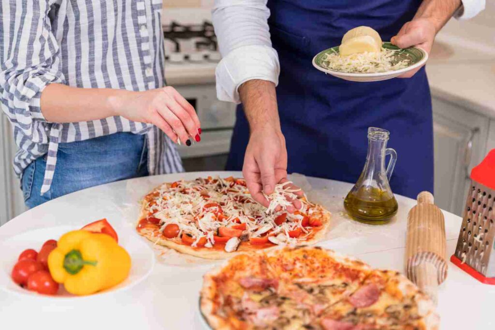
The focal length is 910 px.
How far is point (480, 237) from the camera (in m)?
1.364
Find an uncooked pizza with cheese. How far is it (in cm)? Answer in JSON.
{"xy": [226, 218], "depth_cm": 148.9}
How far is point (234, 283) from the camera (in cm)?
122.9
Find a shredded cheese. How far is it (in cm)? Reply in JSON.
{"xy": [365, 62], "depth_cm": 154.5}
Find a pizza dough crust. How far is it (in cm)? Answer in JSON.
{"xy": [222, 252], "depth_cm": 140.5}
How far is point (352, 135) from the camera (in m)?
1.806
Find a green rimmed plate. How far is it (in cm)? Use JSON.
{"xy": [405, 54], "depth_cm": 160.7}
